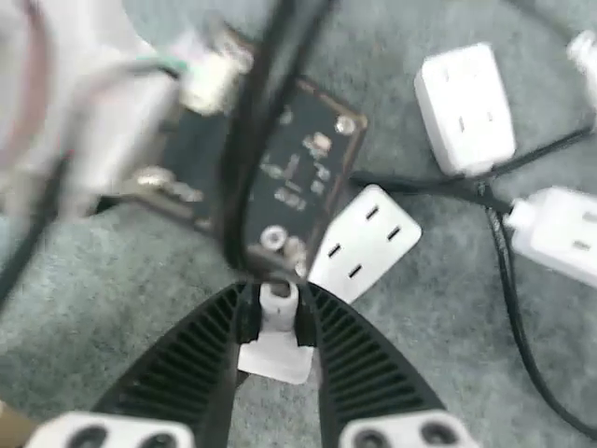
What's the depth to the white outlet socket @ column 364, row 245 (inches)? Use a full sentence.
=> The distance between the lens and the white outlet socket @ column 364, row 245 is 6.7 inches.
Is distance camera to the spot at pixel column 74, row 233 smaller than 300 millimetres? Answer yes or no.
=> Yes.
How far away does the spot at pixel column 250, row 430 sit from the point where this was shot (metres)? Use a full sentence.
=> Along the camera's viewing axis, the spot at pixel column 250, row 430 is 0.189 metres out.
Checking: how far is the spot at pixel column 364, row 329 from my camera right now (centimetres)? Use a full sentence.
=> The range from the camera to the spot at pixel column 364, row 329 is 10.5 centimetres.
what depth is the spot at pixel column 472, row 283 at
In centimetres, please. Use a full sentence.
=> Looking through the camera, the spot at pixel column 472, row 283 is about 18.8 centimetres away.
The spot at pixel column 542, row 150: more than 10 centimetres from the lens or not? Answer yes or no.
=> Yes.
